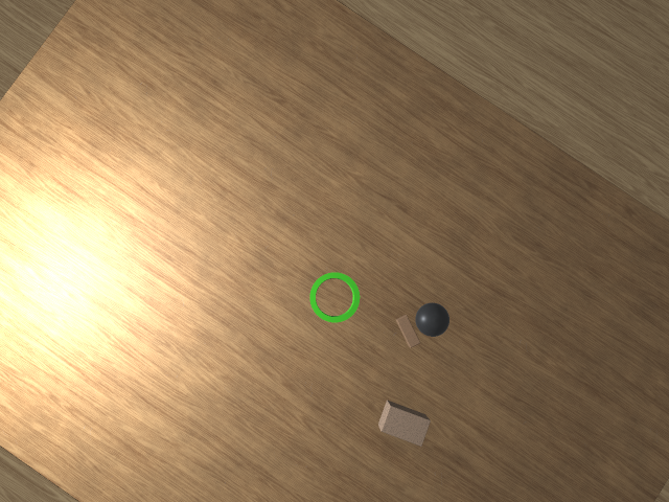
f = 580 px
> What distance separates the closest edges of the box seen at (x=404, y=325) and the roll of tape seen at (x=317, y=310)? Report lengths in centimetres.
Approx. 8.3 cm
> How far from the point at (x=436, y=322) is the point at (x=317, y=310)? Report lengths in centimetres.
Approx. 23.1 cm
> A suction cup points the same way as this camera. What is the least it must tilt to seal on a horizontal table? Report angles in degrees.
Approx. 4°
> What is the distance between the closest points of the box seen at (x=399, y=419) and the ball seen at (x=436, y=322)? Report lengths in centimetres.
Approx. 14.9 cm
